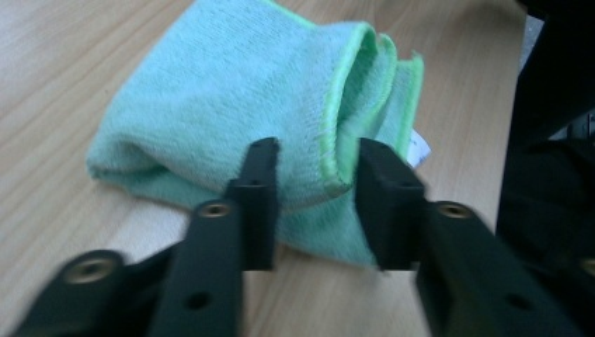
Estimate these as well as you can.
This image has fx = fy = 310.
between pixel (491, 103) and the cloth at (268, 91) which is further from camera
Pixel (491, 103), I'd say.
Please tell me the depth of pixel (331, 263) as seen from the camera.
About 13.3 centimetres from the camera.
Looking at this photo, what's the depth of pixel (409, 124)?
15.2 centimetres from the camera.
Pixel (442, 284) is less than 3 centimetres from camera, true?
No
I'm trying to tell which is farther from the camera, pixel (236, 150) or pixel (117, 61).
That would be pixel (117, 61).
If I'm looking through this camera, how far away is pixel (343, 253)?
About 12.0 centimetres.
Give an estimate of the distance between pixel (117, 61) and the cloth at (268, 91).
It's about 9.6 centimetres.
What is the Euclidean distance between pixel (331, 263) and pixel (409, 124)?
Roughly 7.8 centimetres in a straight line.
